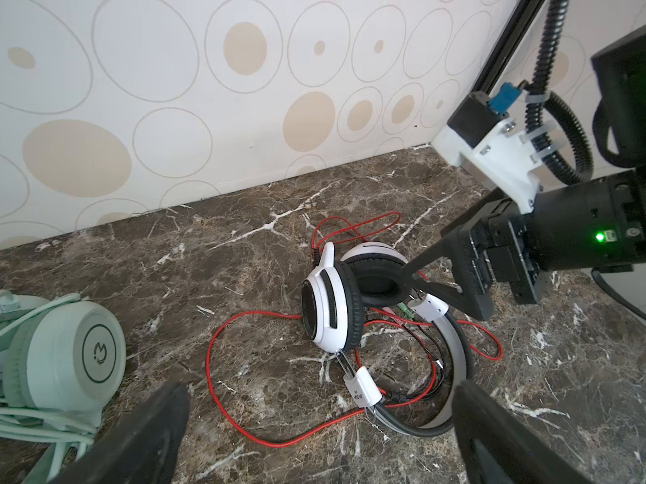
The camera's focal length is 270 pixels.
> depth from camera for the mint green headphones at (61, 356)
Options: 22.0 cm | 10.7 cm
22.0 cm
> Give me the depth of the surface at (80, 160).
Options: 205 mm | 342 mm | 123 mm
342 mm
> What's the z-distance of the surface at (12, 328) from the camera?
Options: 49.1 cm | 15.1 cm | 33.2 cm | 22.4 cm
22.4 cm
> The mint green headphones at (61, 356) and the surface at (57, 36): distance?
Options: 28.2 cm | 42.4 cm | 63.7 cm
28.2 cm
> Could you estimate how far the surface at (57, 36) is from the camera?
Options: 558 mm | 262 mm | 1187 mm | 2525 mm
262 mm
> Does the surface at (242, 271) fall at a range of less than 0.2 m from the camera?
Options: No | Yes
No
